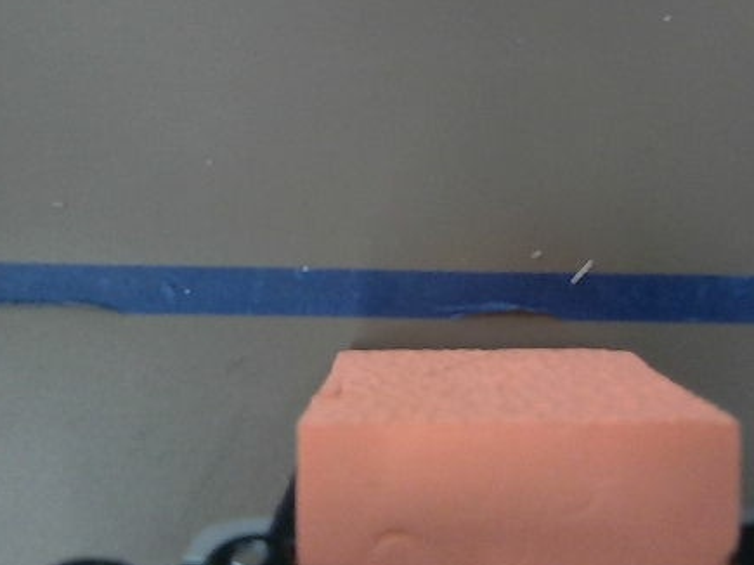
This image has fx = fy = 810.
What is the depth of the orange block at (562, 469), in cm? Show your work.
Physical size ≈ 6.1 cm
Edge pixels: (299, 469), (739, 469)
Size in pixels = 739 − 299 = 440 px
Depth = focal length × physical size / size in pixels = 810 × 6.1 / 440 = 11.2 cm
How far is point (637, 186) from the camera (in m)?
0.17
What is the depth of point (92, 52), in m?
0.17
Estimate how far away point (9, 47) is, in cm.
16.8
